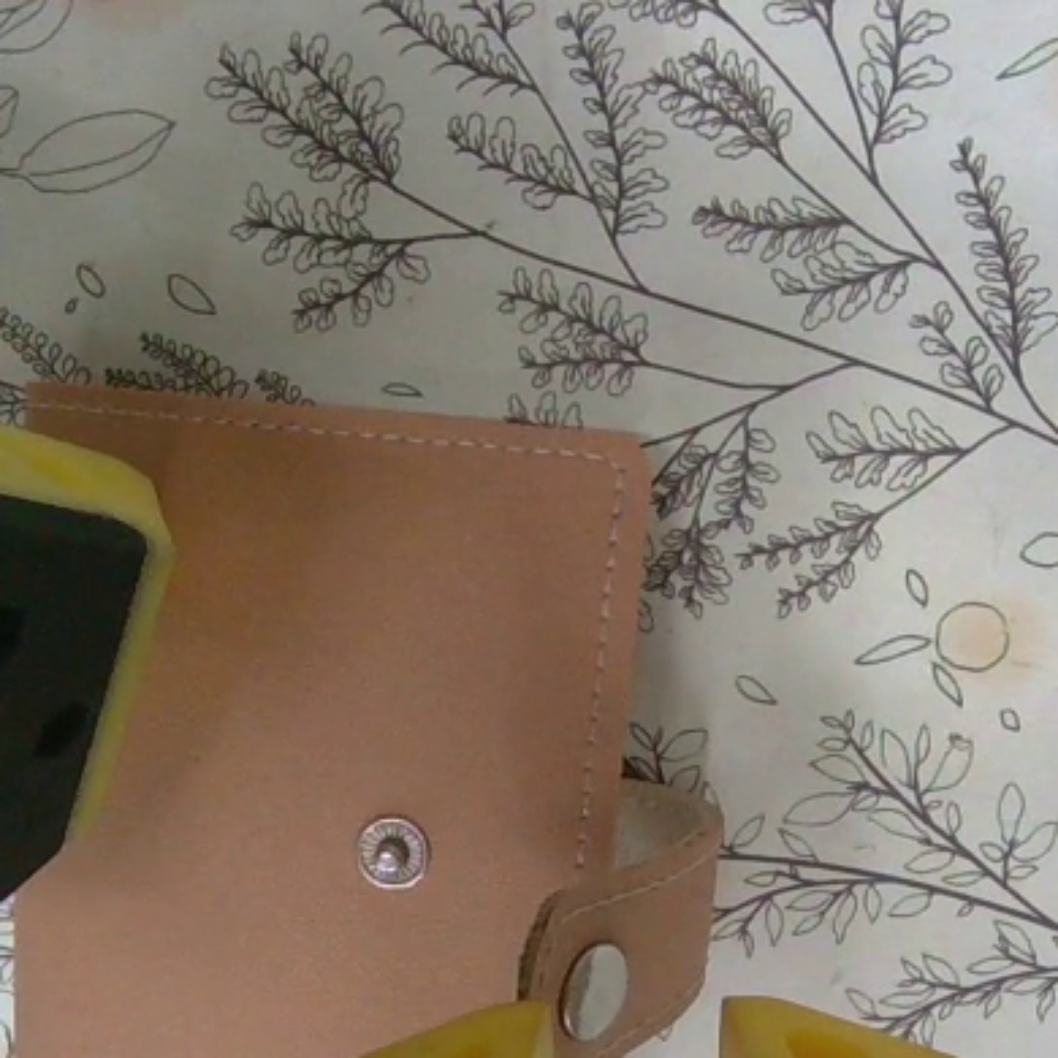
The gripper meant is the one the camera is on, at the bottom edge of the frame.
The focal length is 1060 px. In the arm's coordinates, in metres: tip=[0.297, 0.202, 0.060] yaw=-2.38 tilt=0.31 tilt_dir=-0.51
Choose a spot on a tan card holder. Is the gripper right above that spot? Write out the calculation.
Tan card holder: pixel (386, 690)
Spot straight below the gripper: (658, 933)
Error right in the picture ≈ -0.032 m
Error up in the picture ≈ 0.027 m
Picture right, in the arm's axes = (cos(yaw), sin(yaw)) = (cos(-2.38), sin(-2.38)) = (-0.724, -0.690)
Picture up, in the arm's axes = (-sin(yaw), cos(yaw)) = (0.690, -0.724)
Move = error right * picture right + error up * picture up = -0.032 * (-0.724, -0.690) + 0.027 * (0.690, -0.724) = (0.042, 0.003) m
Target = tip + move = (0.297, 0.202) + (0.042, 0.003) = (0.339, 0.205) m
Length of the move = sqrt(0.042^2 + 0.003^2) = 0.042 m
Lined up (within 0.02 m)? 0.042 >= 0.02, so no
